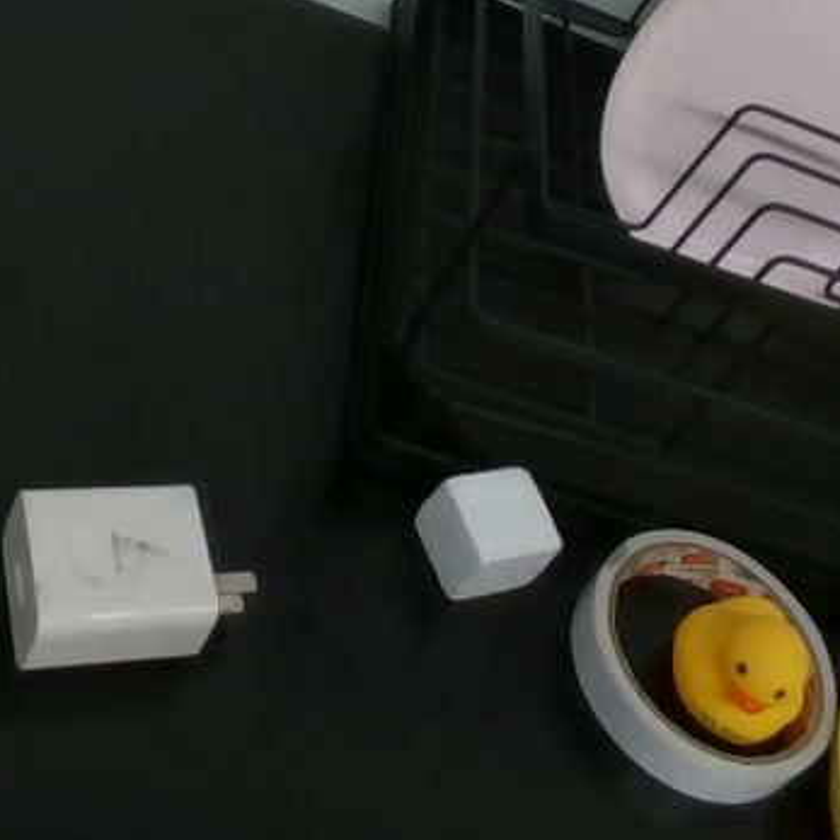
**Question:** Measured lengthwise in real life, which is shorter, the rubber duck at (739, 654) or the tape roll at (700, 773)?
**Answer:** rubber duck

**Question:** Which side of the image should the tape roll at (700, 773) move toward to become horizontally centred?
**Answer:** left

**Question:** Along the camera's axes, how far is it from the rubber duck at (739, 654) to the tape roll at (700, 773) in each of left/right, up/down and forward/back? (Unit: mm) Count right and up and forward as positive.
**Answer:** [-16, -35, -16]

